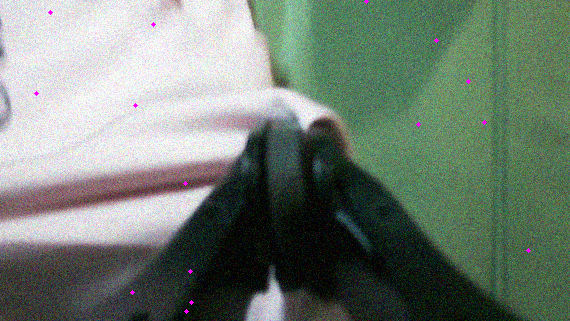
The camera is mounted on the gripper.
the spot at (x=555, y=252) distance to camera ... 21 centimeters
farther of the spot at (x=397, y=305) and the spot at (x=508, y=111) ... the spot at (x=508, y=111)
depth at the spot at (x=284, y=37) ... 24 centimeters
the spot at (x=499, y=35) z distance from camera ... 24 centimeters
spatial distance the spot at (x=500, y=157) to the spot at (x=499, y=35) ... 8 centimeters
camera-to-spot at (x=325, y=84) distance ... 23 centimeters
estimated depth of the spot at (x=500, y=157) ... 22 centimeters
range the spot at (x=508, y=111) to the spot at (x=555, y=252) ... 8 centimeters
